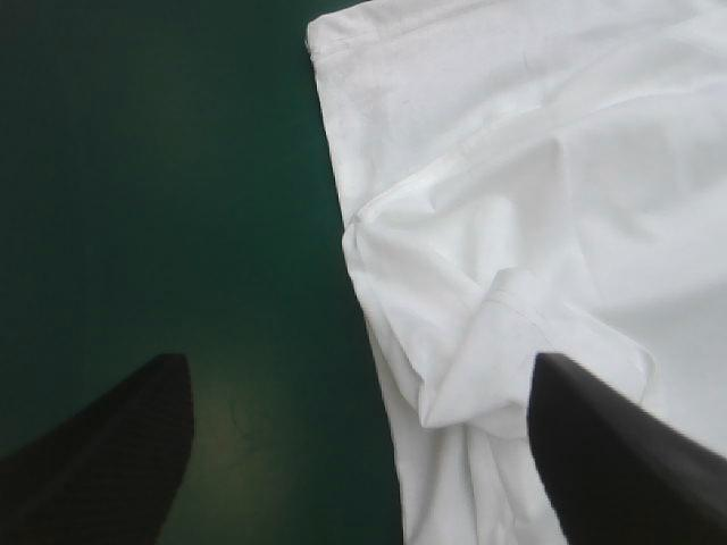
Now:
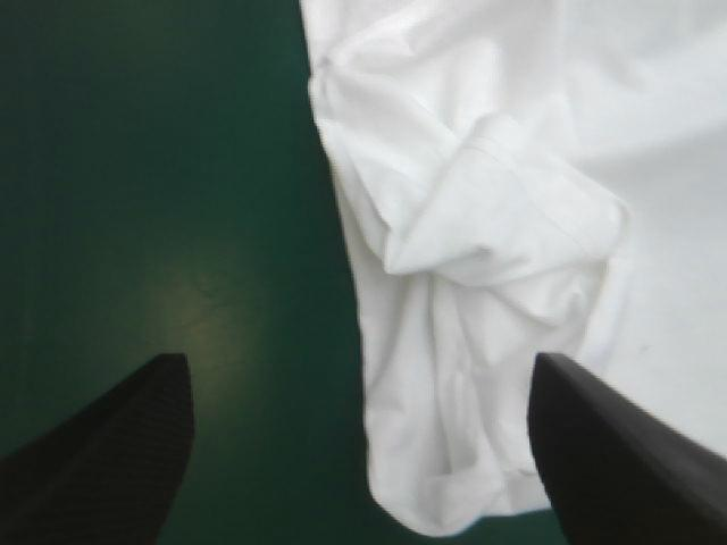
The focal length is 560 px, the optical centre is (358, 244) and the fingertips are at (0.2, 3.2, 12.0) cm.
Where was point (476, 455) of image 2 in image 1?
out of view
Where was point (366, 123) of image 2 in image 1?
[395, 275]
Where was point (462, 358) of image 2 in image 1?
[503, 511]
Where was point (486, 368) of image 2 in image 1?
[528, 522]
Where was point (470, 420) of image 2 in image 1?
out of view
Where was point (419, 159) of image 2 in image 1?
[447, 311]
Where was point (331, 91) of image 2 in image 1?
[361, 245]
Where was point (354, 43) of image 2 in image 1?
[381, 201]
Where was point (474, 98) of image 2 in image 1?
[493, 252]
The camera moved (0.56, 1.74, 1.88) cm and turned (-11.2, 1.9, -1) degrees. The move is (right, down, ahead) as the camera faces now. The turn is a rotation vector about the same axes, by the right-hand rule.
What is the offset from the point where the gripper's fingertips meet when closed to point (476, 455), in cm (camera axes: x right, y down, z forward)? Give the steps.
In image 1: out of view, so can't triangulate
Depth by eye ≈ 25.9 cm
Right of the camera = (x - centre x) * depth / focal length = (476 - 358) * 25.9 / 560 = 5.5 cm
Down from the camera = (y - centre y) * depth / focal length = (455 - 244) * 25.9 / 560 = 9.8 cm
From the fingertips = (right, down, depth) - fingertips = (5.5, 9.8, 25.9) - (0.2, 3.2, 12.0) = (5.3, 6.6, 13.9) cm
If I closed now, would that point be between the fingertips? no
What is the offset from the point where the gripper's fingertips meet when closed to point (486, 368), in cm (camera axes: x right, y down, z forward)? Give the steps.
In image 1: (528, 522)
Lens distortion: small, but the parallax is too slight for a reliable depth
Depth by eye ≈ 26.2 cm
Right of the camera = (x - centre x) * depth / focal length = (486 - 358) * 26.2 / 560 = 6.0 cm
Down from the camera = (y - centre y) * depth / focal length = (368 - 244) * 26.2 / 560 = 5.8 cm
From the fingertips = (right, down, depth) - fingertips = (6.0, 5.8, 26.2) - (0.2, 3.2, 12.0) = (5.8, 2.6, 14.2) cm
If I closed now, would that point be between the fingertips? no
